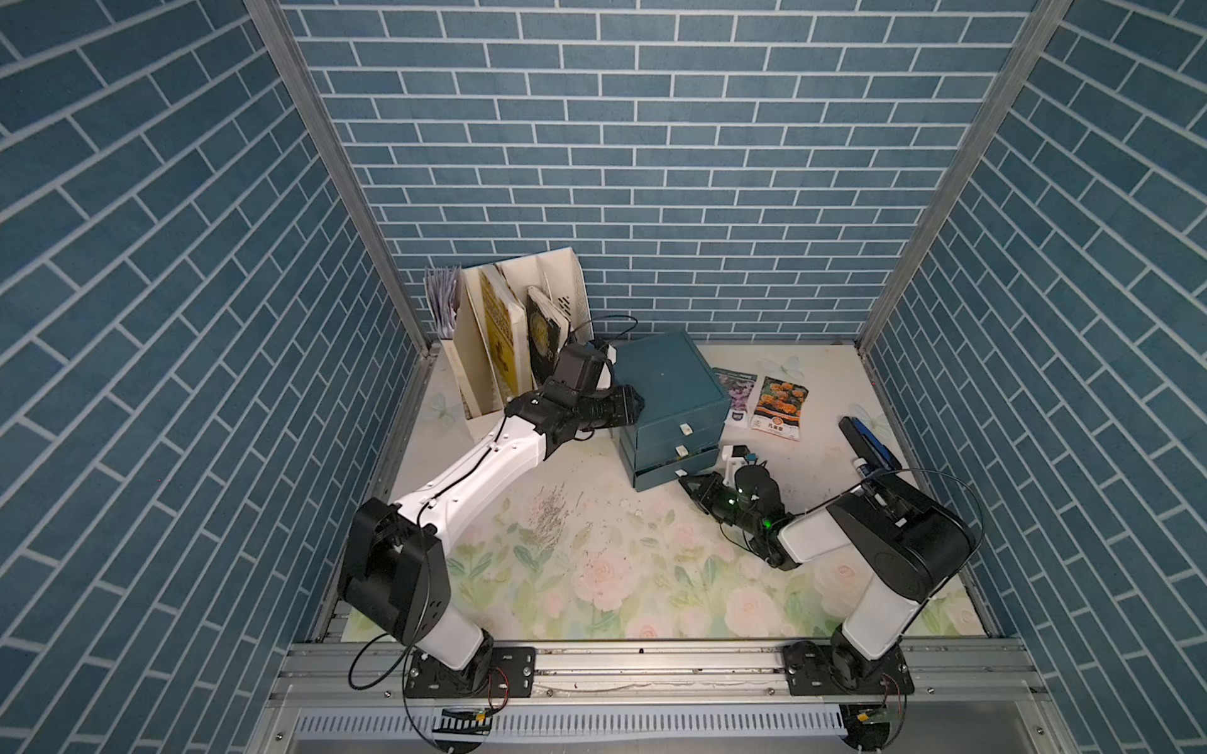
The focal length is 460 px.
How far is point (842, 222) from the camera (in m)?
1.006
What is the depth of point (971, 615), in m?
0.819
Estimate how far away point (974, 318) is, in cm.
88.6
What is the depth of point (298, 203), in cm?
80.7
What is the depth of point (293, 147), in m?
0.793
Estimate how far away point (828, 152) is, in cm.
89.2
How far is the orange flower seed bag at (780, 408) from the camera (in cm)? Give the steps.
Actual span ~ 11.3 cm
Edge pixels: (756, 401), (803, 416)
Span in the image = sqrt((803 - 756)**2 + (416 - 401)**2) = 49 px
Distance from the camera = focal length * actual span / span in the image = 460 * 11.3 / 49 = 106.1 cm
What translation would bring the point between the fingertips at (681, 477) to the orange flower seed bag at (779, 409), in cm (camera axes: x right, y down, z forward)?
25.0, -12.7, 15.9
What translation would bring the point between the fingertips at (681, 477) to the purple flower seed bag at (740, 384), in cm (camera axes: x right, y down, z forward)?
16.9, -18.7, 19.9
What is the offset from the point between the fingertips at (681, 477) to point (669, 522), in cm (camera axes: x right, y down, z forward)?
-2.5, 8.8, -1.3
